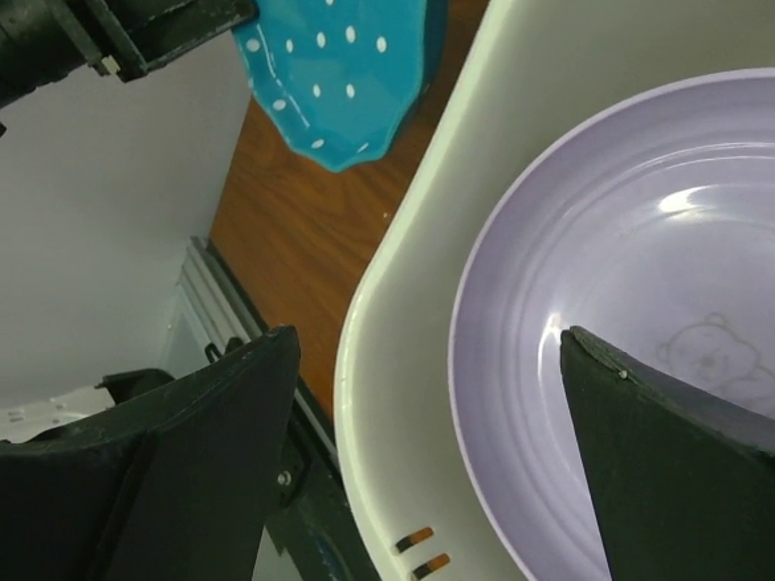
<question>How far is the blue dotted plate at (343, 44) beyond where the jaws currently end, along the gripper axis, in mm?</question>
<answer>I'd say 206 millimeters.</answer>
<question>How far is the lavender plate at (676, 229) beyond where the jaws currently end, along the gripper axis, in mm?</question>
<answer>I'd say 50 millimeters.</answer>
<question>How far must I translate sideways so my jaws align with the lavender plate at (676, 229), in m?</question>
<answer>It comes to 0.090 meters to the right.</answer>
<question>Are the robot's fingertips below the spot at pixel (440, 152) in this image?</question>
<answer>Yes.</answer>
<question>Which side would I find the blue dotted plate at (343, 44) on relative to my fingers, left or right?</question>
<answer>Left, judging by the image.</answer>
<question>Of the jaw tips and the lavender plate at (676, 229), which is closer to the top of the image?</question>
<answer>The lavender plate at (676, 229) is closer to the top edge than the jaw tips.</answer>
